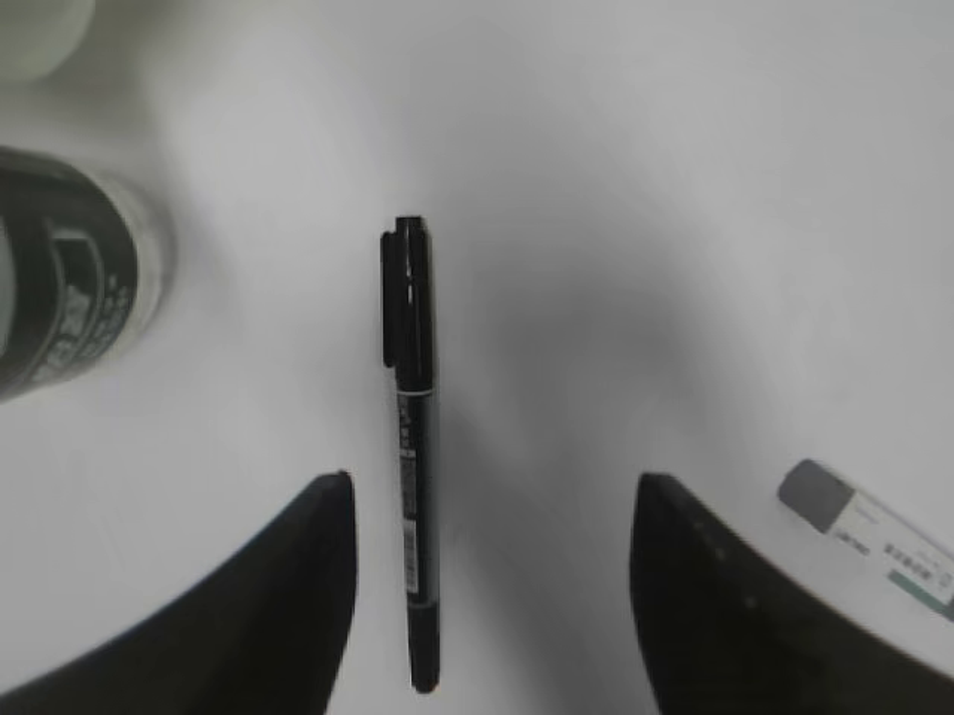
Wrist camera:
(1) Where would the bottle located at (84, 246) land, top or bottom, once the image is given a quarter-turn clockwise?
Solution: Top.
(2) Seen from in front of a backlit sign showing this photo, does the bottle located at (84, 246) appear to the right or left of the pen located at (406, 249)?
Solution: Left.
